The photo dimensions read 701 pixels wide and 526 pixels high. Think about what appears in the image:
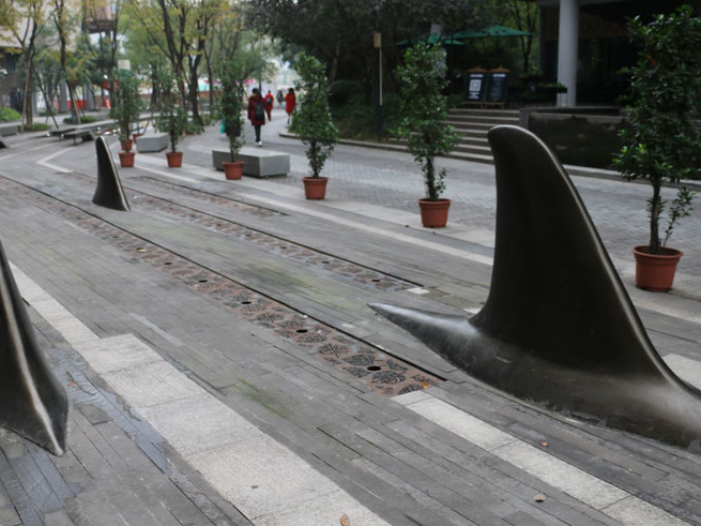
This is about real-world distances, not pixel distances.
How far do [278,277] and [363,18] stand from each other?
788 inches

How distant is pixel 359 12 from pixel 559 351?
75.8 ft

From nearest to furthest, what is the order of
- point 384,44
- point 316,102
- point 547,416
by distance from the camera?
1. point 547,416
2. point 316,102
3. point 384,44

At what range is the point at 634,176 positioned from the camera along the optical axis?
27.8 feet

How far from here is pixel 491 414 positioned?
5218 millimetres

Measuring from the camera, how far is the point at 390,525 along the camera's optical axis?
387cm

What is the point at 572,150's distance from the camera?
59.9 ft

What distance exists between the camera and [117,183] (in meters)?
13.7

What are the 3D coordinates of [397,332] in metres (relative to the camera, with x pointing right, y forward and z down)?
(0.44, 6.99, 0.65)

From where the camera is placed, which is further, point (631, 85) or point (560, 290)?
point (631, 85)

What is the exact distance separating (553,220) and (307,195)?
9933 millimetres

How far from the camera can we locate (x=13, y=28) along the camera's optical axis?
31917 mm

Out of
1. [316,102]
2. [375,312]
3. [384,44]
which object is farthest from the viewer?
[384,44]

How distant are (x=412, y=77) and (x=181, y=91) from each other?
13.7m

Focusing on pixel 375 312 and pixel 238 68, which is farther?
pixel 238 68

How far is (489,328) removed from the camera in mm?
5965

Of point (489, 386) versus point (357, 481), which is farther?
point (489, 386)

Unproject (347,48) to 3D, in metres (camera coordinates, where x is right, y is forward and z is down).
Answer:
(-0.12, 28.61, -8.09)

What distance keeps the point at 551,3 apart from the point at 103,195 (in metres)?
21.1

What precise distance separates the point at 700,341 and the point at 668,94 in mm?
2818

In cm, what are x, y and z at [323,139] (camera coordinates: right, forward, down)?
(-52, 1463, -238)

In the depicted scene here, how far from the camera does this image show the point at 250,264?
966 centimetres

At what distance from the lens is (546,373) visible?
5.37 metres
